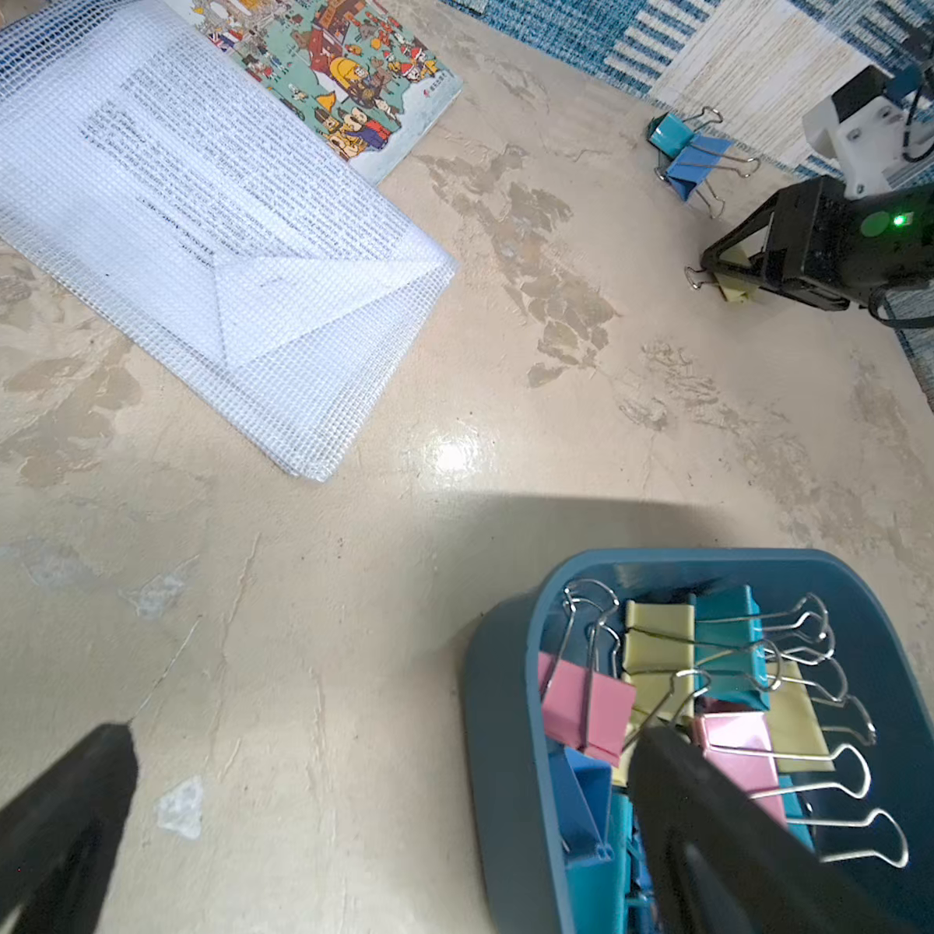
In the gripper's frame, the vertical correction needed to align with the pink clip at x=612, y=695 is 94 mm down.
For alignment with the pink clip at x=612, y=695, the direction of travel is right.
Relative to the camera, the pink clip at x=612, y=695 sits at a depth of 217 mm.
